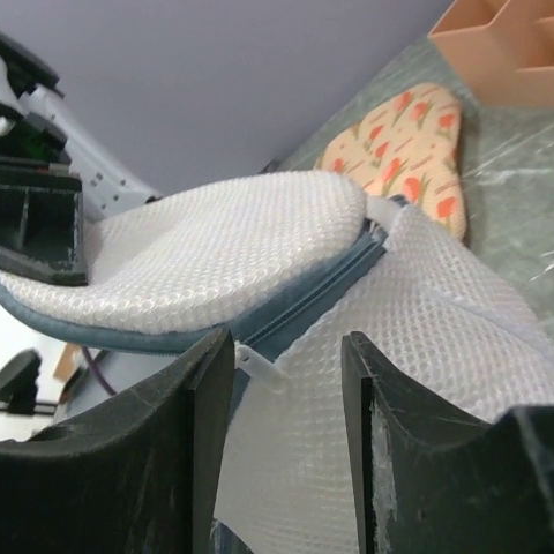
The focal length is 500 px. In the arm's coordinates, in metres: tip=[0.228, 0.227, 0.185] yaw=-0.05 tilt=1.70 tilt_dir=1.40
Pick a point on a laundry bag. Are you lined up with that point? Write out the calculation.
Laundry bag: pixel (296, 260)
Going straight down, the gripper lands at: (551, 531)
Gap right in the image ≈ 0.005 m (measured parallel to the ground, though from here the point appears left of the landing spot)
Gap up in the image ≈ 0.031 m
Image right, in the arm's axes = (cos(yaw), sin(yaw)) = (cos(-0.05), sin(-0.05)) = (0.999, -0.050)
Image up, in the arm's axes = (-sin(yaw), cos(yaw)) = (0.050, 0.999)
Move = gap right × image right + gap up × image up = 0.005 × (0.999, -0.050) + 0.031 × (0.050, 0.999) = (0.007, 0.031) m
Target = tip + move = (0.228, 0.227) + (0.007, 0.031) = (0.235, 0.258) m
Distance to move = √(0.007² + 0.031²) = 0.032 m
Lined up (within 0.02 m)? 0.032 ≥ 0.02, so no
